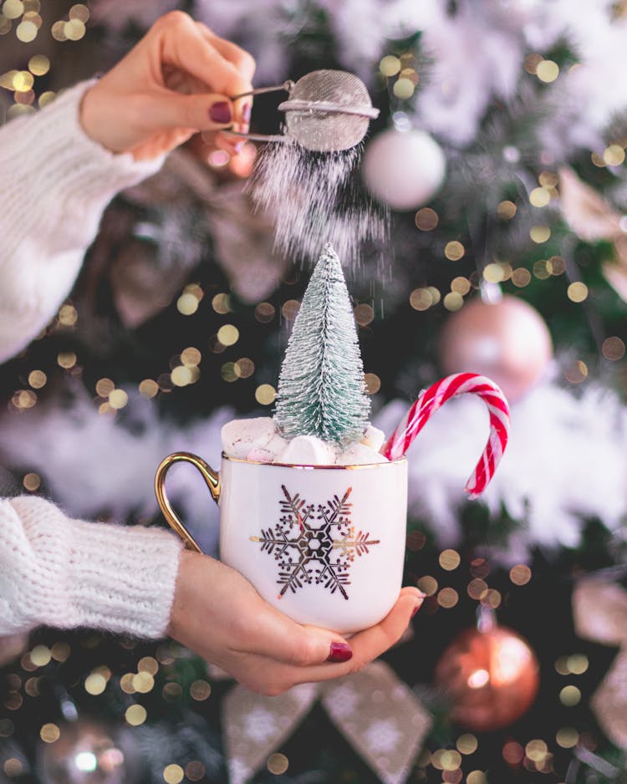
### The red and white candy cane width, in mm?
Maybe 52 mm.

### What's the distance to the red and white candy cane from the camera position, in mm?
Maybe 613 mm.

